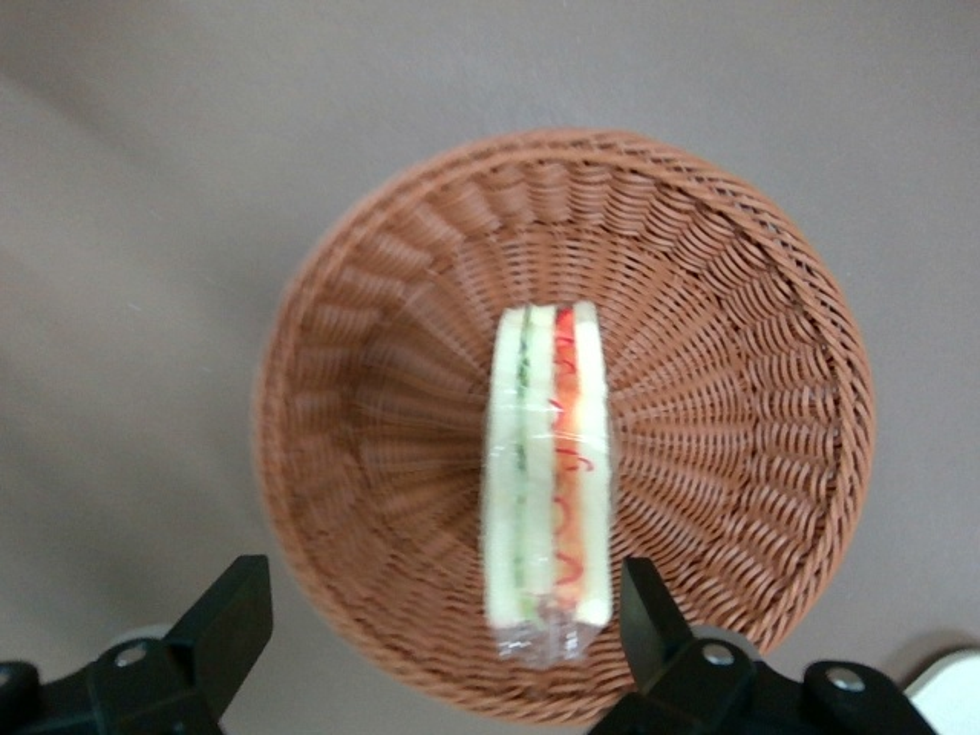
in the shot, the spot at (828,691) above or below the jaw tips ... below
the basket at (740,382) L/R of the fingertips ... right
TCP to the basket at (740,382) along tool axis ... 15.6 cm
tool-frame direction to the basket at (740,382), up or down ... up
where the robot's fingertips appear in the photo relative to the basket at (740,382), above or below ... below
